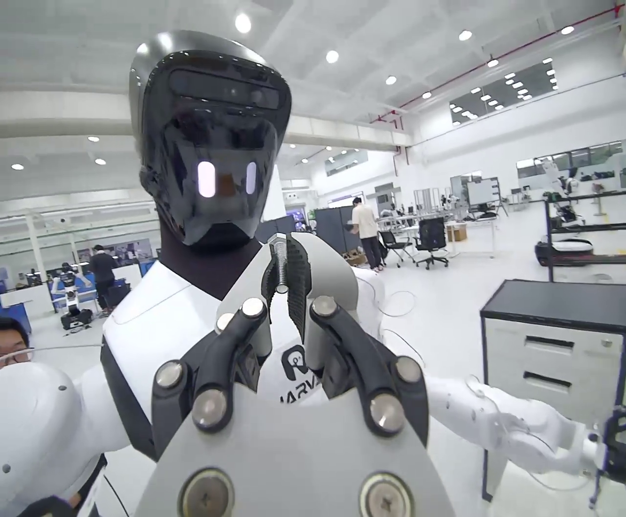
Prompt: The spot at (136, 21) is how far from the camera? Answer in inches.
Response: ~106.5 in

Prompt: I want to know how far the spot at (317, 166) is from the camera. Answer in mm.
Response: ~6908 mm

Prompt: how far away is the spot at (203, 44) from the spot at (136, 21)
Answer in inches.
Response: ~163.4 in

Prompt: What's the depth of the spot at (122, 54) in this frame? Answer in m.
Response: ~3.121 m

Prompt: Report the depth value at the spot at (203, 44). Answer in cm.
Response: ~19.3 cm

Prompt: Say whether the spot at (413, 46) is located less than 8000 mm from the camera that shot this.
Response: Yes

